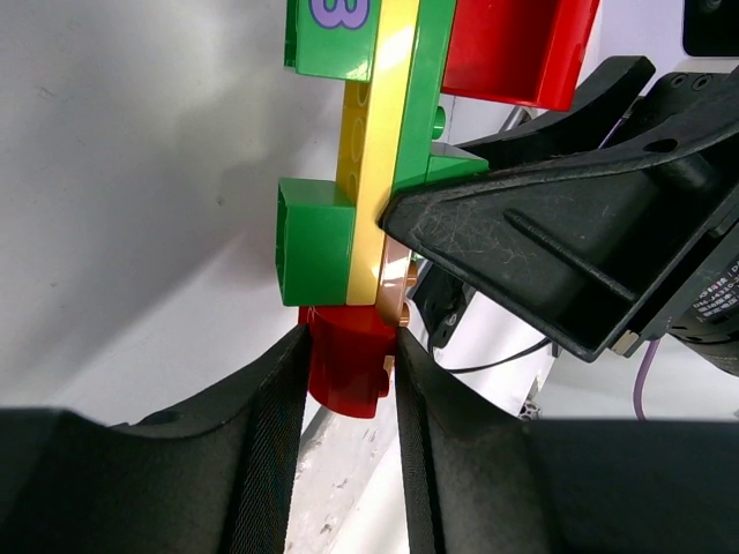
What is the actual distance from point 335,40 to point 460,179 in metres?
0.049

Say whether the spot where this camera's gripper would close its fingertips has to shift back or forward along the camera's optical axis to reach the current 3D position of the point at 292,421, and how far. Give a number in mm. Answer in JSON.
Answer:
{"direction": "back", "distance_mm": 30}

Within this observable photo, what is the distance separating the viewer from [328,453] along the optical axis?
0.272m

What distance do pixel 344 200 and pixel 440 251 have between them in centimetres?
3.1

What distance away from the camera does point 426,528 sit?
71mm

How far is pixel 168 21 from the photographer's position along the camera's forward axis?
0.445 ft

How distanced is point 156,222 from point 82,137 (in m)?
0.034

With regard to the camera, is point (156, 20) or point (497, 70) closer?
point (497, 70)

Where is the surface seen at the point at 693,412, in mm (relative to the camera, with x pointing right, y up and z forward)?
(760, -310, 1044)

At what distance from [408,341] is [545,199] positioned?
57 millimetres

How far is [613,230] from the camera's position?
0.448 feet

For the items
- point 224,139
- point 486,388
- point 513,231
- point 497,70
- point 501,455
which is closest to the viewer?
point 501,455

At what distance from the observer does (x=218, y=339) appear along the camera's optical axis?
186 mm

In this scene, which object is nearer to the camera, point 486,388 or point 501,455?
point 501,455

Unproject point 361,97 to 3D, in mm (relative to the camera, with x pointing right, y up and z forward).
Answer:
(-1, 46, 113)

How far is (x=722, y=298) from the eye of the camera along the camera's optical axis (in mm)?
161

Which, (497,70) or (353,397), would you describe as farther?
(353,397)

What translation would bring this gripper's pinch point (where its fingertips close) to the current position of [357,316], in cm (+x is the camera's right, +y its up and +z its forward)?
(0.3, 0.7, -1.4)

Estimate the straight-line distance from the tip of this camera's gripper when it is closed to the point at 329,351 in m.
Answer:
0.014

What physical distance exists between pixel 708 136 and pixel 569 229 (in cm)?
4.1

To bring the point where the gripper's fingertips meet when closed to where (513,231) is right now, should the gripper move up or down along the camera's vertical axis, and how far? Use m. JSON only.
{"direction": "up", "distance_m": 0.032}

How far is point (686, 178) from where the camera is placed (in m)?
0.127

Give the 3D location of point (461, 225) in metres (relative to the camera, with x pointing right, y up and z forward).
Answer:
(0.026, 0.015, 0.128)

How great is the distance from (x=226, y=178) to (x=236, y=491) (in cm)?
12.4

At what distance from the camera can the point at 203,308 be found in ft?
0.577

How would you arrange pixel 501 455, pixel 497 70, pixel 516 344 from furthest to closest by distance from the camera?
pixel 516 344 > pixel 497 70 > pixel 501 455

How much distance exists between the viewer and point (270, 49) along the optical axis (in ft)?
0.549
